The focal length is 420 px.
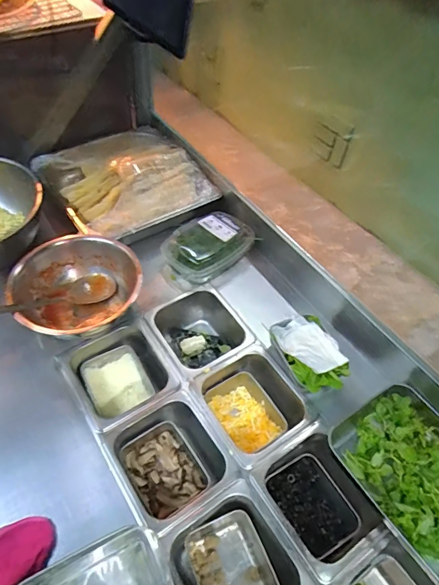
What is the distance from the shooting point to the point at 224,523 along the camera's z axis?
67.4 cm

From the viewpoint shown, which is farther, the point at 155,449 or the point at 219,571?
the point at 155,449

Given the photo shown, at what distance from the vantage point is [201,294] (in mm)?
871

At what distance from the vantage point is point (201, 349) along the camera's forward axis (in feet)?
2.854

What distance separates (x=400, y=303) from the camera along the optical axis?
1.872m

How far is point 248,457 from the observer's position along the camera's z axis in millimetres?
663

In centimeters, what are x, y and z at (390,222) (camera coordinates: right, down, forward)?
(84.7, -35.1, 209.1)

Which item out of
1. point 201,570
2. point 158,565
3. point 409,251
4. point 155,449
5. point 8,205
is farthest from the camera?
point 409,251

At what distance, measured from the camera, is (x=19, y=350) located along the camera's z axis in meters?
0.771

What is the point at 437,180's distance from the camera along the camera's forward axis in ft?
6.120

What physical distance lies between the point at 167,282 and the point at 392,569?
639 mm

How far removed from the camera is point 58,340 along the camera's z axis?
0.775 metres

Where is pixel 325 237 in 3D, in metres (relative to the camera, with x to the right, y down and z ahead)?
(0.536, -0.278, 2.133)

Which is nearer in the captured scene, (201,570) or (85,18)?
(201,570)

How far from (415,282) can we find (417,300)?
125mm

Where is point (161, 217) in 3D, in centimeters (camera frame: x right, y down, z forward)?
(-13.0, -16.6, 92.5)

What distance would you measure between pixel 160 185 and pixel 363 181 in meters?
1.505

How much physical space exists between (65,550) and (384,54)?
2.085 meters

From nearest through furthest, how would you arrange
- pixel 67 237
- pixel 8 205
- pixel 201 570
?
pixel 201 570 → pixel 67 237 → pixel 8 205

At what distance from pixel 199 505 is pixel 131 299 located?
34.1 centimetres

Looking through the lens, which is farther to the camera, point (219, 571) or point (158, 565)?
point (219, 571)

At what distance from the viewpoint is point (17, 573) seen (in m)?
0.523

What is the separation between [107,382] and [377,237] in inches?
69.48
